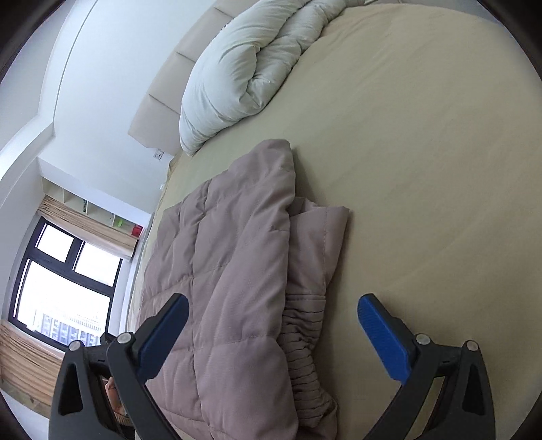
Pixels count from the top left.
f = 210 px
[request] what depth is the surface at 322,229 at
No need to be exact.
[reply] Maybe 154 mm.
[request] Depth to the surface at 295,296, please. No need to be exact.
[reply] It's roughly 143 mm from the lens.
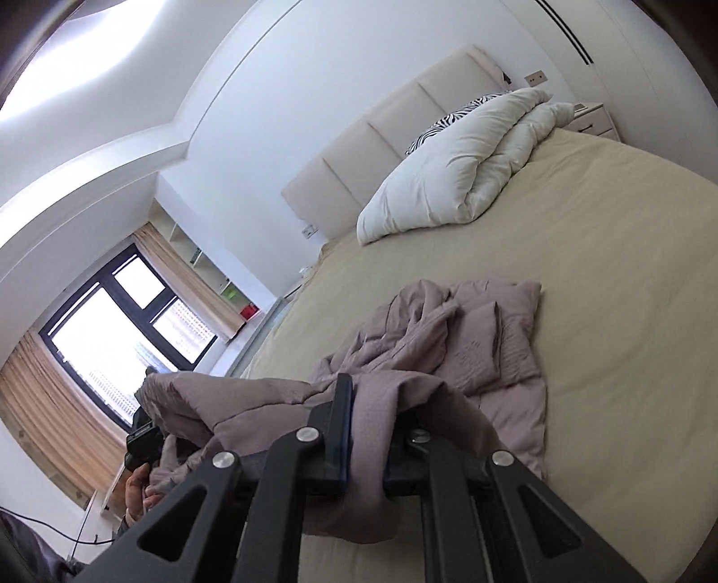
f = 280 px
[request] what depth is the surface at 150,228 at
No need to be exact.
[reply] Maybe 2383 mm.
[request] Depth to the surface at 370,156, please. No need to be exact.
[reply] It's roughly 1717 mm from the lens.
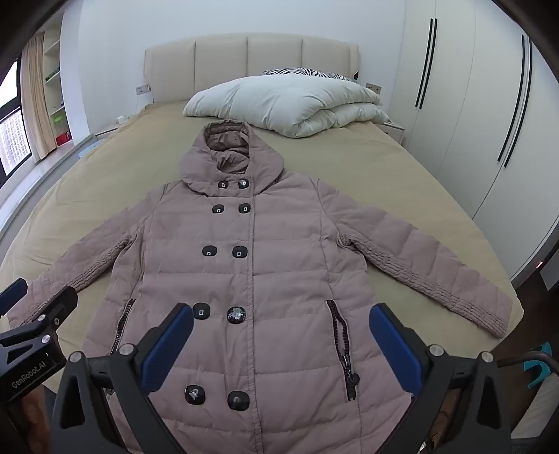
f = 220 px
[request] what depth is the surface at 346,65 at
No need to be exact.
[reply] Maybe 1325 mm.
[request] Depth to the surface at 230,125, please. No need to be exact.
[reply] It's roughly 581 mm from the lens.
